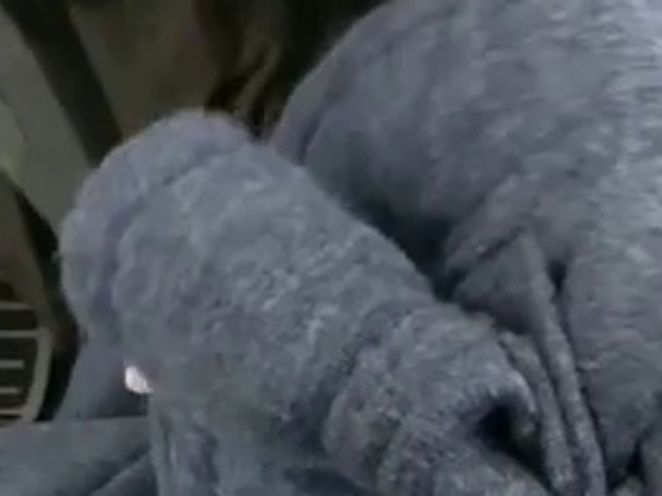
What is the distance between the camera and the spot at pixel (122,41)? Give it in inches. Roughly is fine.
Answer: 10
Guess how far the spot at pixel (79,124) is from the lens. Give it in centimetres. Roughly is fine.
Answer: 13
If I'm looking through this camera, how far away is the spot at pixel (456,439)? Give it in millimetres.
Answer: 73
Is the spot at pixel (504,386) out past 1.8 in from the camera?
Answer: Yes.
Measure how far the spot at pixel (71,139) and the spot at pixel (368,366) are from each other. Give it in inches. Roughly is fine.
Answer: 3
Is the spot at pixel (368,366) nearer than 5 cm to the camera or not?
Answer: No.
